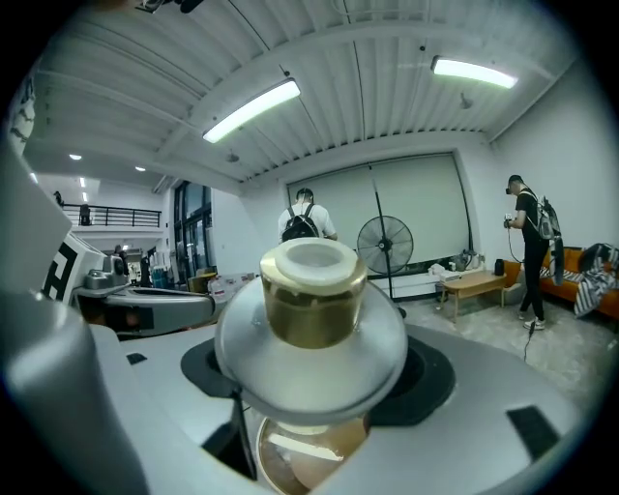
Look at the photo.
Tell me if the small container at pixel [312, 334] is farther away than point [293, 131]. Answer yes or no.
No.
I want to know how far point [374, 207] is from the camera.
Approximately 245.3 centimetres.
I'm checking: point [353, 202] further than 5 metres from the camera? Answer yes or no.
No.
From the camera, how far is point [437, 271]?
Approximately 198.0 centimetres.
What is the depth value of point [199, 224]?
Approximately 425.1 centimetres.
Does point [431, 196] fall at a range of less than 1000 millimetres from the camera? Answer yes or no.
No.
